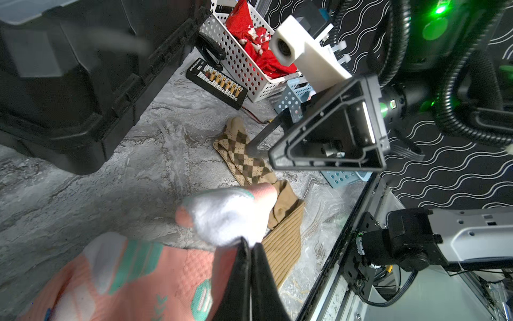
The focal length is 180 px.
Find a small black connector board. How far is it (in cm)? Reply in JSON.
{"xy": [211, 79], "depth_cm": 42.5}
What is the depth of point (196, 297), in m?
0.218
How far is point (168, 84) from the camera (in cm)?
37.9
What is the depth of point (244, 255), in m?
0.081
